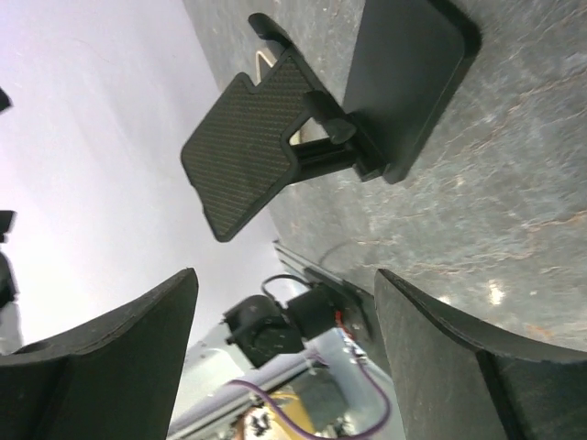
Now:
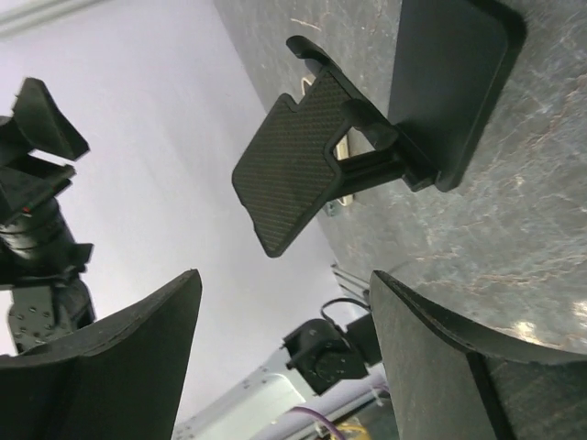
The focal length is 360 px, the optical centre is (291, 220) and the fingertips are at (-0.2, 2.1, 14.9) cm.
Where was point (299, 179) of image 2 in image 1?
[253, 164]
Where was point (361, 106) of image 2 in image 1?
[323, 100]
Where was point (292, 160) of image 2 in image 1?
[246, 145]
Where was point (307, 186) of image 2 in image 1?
[262, 173]
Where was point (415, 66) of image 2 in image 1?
[374, 59]
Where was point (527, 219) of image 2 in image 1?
[463, 217]
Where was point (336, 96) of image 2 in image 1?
[296, 84]
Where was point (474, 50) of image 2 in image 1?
[433, 53]
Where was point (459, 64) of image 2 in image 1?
[418, 64]
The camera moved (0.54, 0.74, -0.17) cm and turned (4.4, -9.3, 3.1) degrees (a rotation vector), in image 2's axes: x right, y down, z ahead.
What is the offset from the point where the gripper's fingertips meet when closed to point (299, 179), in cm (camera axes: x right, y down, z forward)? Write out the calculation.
In image 1: (253, 164)
Lens distortion: small
Corrected for the turn = (253, 164) rotated by (-4.4, 9.3, -3.1) degrees = (309, 193)
Parallax in y = 193 - 179 = 14 px
Pixels from centre = 193 - 220 = -27 px
Depth = (focal length * move down - pixels from centre * move ahead) / parallax = (360 * 0.74 - (-27) * (-0.17)) / 14 = (266.4 - 4.59) / 14 = 261.81 / 14 = 18.7 cm
Right of the camera = (x - centre x) * depth / focal length = (299 - 291) * 18.7 / 360 = 0.4 cm
Down from the camera = (y - centre y) * depth / focal length = (179 - 220) * 18.7 / 360 = -2.1 cm
Offset = (right, down, depth) - fingertips = (0.4, -2.1, 18.7) - (-0.2, 2.1, 14.9) = (0.6, -4.2, 3.8) cm
Is that point where the fingertips would close? no
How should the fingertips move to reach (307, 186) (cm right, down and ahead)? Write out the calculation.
In image 1: (262, 173)
Lens distortion: small
Corrected for the turn = (262, 173) rotated by (-4.4, 9.3, -3.1) degrees = (319, 201)
Parallax in y = 201 - 186 = 15 px
Pixels from centre = 201 - 220 = -19 px
Depth = (focal length * move down - pixels from centre * move ahead) / parallax = (360 * 0.74 - (-19) * (-0.17)) / 15 = (266.4 - 3.23) / 15 = 263.17 / 15 = 17.5 cm
Right of the camera = (x - centre x) * depth / focal length = (307 - 291) * 17.5 / 360 = 0.8 cm
Down from the camera = (y - centre y) * depth / focal length = (186 - 220) * 17.5 / 360 = -1.7 cm
Offset = (right, down, depth) - fingertips = (0.8, -1.7, 17.5) - (-0.2, 2.1, 14.9) = (1.0, -3.8, 2.6) cm
Is that point where the fingertips would close? no
